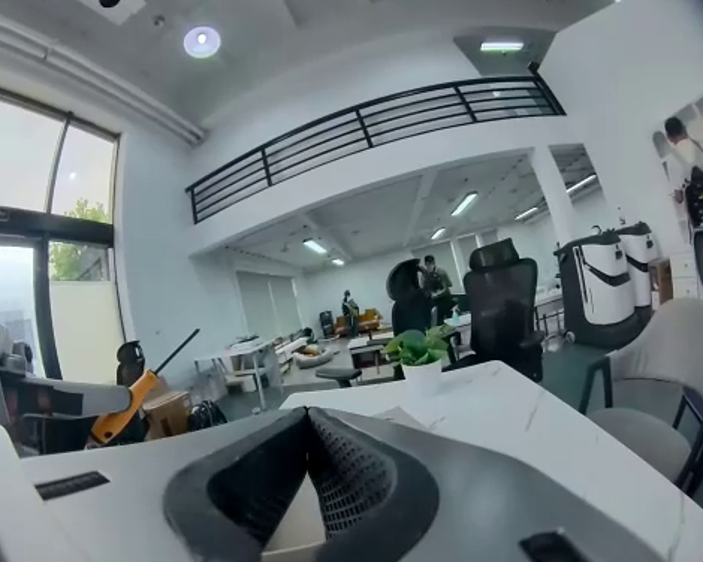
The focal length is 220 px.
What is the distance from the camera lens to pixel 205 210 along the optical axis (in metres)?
3.252

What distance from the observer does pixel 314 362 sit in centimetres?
466.1

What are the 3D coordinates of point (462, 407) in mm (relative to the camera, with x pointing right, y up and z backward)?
(266, -282, -463)

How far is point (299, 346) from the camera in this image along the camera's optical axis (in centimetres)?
547.7

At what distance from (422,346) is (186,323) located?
3.378 meters

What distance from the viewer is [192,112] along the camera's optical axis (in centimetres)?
306.5

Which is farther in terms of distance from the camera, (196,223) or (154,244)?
(196,223)

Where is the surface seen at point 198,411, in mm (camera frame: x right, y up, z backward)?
(-1330, -1162, -1522)

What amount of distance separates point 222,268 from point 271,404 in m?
2.666

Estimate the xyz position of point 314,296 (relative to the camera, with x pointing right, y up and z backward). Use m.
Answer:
(-1.034, -0.442, -6.365)

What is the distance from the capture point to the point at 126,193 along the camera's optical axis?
2123 mm

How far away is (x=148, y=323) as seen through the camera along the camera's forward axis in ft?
6.997

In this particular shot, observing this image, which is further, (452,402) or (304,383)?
(304,383)

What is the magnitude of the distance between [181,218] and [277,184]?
1797 mm

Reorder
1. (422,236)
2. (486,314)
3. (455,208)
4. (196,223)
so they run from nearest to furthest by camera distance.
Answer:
(486,314) → (196,223) → (455,208) → (422,236)

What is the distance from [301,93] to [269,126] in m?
0.751

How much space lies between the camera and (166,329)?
93.23 inches

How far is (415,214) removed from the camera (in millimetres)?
4612

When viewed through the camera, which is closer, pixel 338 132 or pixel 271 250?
pixel 338 132

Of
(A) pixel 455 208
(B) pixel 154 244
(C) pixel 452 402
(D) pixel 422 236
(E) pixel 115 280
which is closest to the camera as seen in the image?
(C) pixel 452 402

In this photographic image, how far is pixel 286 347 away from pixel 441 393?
4.992m

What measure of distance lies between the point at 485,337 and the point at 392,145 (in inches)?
95.22

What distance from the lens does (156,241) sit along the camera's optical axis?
8.258ft
